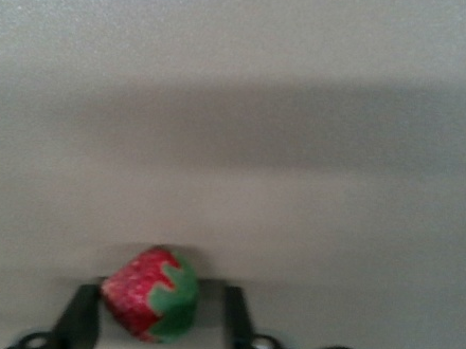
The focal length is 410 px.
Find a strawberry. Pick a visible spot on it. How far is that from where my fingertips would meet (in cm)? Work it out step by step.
Where the fingertips would meet: at (163, 308), depth ≈ 16.4 cm
Strawberry: at (150, 294), depth ≈ 13.7 cm
Ahead = object depth − fingertip depth = 13.7 − 16.4 = -2.7 cm
Right of the fingertips ≈ -0.2 cm
Down from the fingertips ≈ -1.4 cm
Total distance = √(ahead² + right² + down²) = √((-2.7)² + (-0.2)² + (-1.4)²) = 3.0 cm
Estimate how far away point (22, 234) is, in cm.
15.2
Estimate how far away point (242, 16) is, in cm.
12.8
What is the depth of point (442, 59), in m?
0.129
